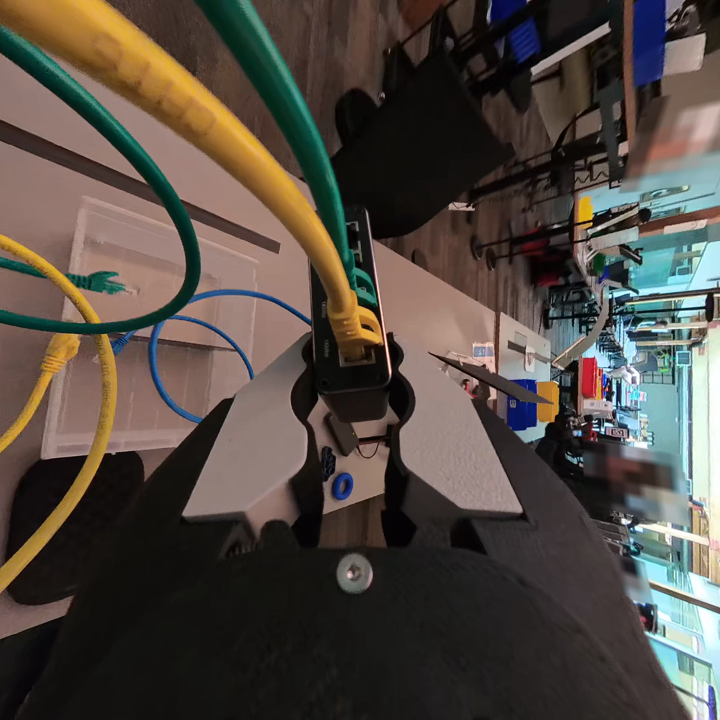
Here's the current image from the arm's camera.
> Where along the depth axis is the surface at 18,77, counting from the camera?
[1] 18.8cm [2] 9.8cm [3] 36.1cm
3
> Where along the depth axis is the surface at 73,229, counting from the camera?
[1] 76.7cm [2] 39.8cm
2
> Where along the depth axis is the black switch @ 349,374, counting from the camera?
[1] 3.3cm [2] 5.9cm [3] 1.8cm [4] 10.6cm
4
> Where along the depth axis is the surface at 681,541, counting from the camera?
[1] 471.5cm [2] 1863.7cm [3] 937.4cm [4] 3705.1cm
1
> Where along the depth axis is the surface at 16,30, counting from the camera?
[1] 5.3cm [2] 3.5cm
2
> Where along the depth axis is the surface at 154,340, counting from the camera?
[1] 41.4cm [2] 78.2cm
1
